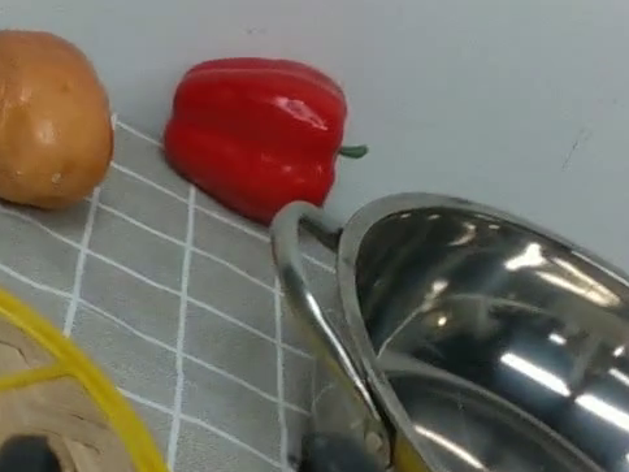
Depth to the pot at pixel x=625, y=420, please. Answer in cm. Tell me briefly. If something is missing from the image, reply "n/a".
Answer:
Roughly 54.7 cm from the viewpoint.
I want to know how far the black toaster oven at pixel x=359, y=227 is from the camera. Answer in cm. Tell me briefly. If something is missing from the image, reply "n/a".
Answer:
n/a
